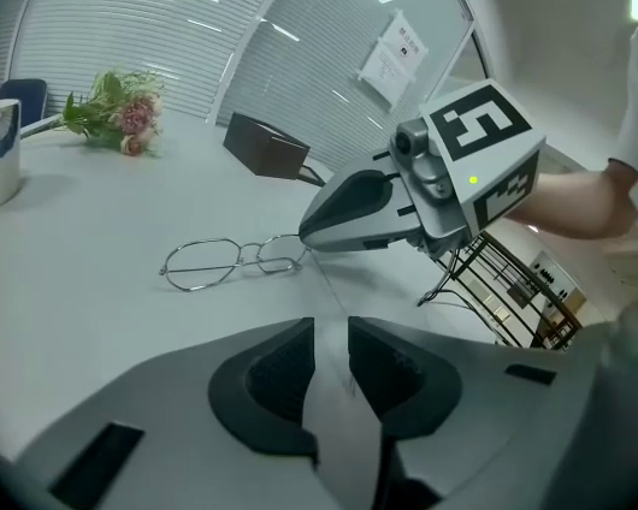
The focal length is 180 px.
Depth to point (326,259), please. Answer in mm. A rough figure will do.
Depth: 244 mm.
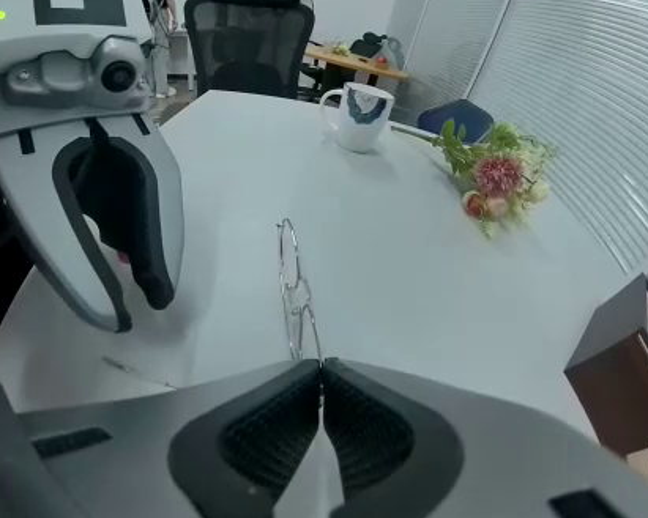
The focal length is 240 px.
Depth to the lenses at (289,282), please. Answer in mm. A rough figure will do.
Depth: 185 mm.
